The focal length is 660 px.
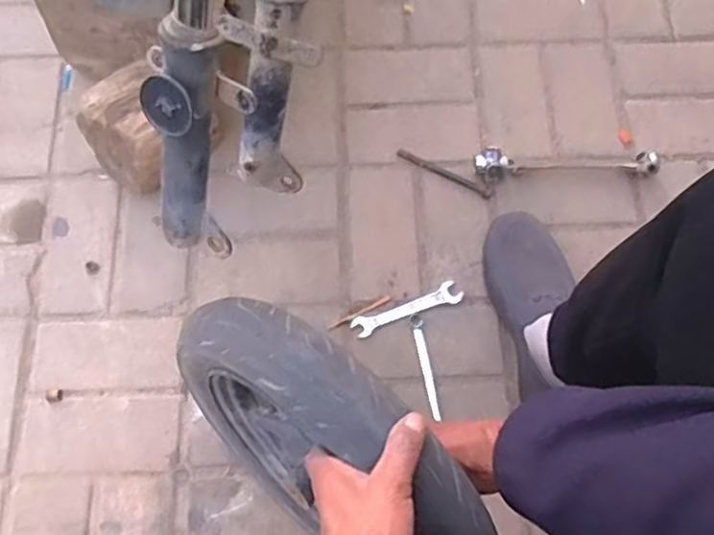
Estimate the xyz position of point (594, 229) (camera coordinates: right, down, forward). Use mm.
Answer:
(327, -52, 913)

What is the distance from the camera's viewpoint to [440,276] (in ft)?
2.925

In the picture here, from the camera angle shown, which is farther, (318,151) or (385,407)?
(318,151)

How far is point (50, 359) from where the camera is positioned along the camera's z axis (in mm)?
853

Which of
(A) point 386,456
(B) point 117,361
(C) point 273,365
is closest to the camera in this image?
(A) point 386,456

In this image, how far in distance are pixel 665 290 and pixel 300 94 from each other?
0.702 metres

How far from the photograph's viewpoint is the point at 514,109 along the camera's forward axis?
98.3 centimetres

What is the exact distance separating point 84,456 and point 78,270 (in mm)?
245

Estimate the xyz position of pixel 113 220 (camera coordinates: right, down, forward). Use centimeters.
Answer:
(-33.5, -6.5, 91.3)

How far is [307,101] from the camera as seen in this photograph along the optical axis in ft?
3.281

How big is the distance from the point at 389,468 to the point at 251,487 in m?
0.429

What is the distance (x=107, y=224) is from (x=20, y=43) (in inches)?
13.55

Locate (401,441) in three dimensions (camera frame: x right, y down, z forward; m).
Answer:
(0.029, 0.115, 0.436)

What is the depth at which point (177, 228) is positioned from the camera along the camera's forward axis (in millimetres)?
573

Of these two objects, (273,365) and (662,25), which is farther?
(662,25)

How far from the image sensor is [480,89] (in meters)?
0.990

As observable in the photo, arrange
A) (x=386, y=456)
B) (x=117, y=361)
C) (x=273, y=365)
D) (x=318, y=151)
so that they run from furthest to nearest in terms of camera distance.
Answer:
(x=318, y=151) → (x=117, y=361) → (x=273, y=365) → (x=386, y=456)

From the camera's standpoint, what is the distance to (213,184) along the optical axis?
0.912 metres

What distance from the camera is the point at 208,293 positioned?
0.885 metres

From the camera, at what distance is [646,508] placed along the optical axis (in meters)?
0.363

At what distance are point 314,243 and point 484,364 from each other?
0.278 metres

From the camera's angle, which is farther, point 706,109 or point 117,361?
point 706,109

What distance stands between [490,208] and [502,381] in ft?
0.787
